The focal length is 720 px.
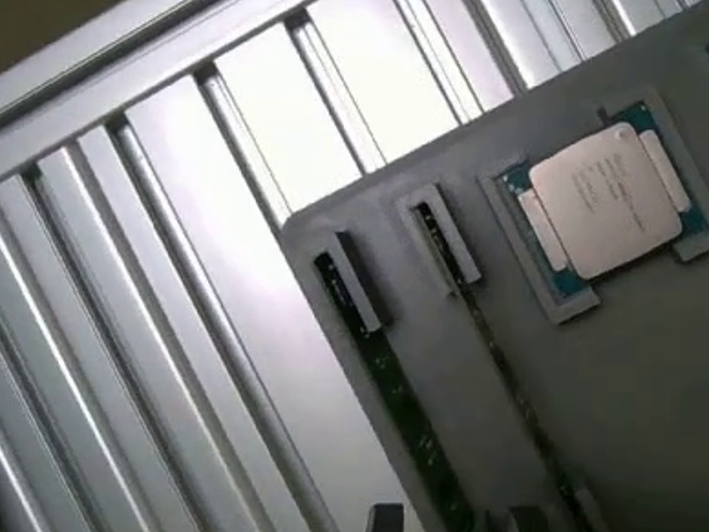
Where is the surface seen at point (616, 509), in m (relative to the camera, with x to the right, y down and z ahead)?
(0.091, 0.084, 0.244)

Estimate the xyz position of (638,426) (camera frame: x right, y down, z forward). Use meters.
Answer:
(0.098, 0.055, 0.242)

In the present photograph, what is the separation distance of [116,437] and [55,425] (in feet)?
0.091

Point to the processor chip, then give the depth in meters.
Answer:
[613, 202], 0.228 meters

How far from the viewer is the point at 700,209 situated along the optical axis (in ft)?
0.743

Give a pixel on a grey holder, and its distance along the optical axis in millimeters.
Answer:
[695, 375], 238 millimeters

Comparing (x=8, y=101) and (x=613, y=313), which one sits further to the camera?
(x=8, y=101)

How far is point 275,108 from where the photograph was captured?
26.8cm

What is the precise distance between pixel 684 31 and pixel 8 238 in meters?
0.263

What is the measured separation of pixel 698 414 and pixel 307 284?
0.143 meters

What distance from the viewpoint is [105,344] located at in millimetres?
284

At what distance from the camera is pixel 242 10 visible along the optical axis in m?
0.267

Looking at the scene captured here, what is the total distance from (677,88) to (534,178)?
0.195ft

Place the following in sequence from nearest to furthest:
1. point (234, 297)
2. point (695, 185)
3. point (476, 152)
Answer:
1. point (695, 185)
2. point (476, 152)
3. point (234, 297)

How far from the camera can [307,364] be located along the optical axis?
0.269 metres

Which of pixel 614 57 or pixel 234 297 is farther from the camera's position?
pixel 234 297

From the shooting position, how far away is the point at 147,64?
27.4 centimetres

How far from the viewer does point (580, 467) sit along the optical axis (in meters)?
0.246

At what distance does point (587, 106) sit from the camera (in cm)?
24.2

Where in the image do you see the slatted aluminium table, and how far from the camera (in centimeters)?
(145, 337), 28.0 centimeters
